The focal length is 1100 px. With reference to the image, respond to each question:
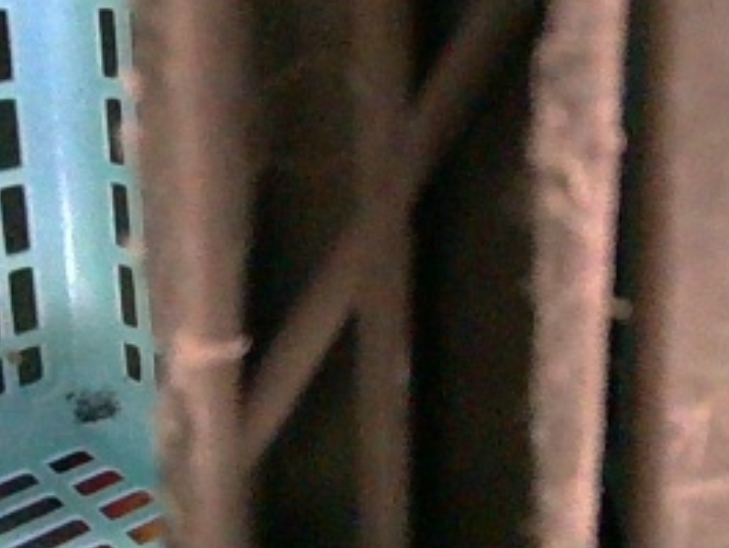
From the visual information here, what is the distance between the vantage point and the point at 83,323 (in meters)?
0.362

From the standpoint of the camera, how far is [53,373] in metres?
0.363

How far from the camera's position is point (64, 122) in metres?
0.340

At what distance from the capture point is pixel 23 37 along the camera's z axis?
32.6 cm
